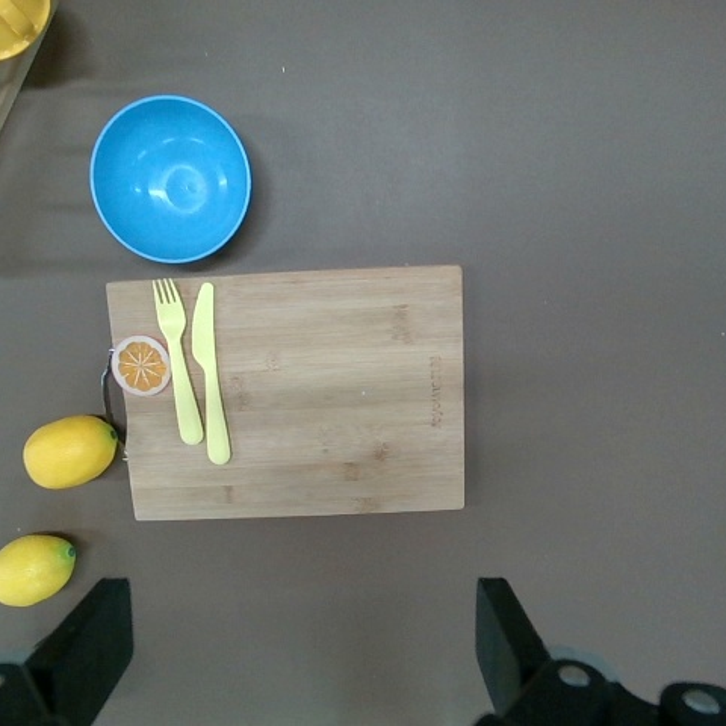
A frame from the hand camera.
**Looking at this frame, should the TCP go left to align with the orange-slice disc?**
Yes.

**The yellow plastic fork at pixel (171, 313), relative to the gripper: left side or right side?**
Left.

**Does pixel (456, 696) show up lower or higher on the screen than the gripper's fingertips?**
Lower.

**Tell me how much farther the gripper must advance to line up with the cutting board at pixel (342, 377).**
Approximately 395 millimeters.

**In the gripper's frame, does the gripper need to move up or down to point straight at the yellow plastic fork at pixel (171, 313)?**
Up.

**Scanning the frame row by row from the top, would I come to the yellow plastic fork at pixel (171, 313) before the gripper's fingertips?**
Yes.

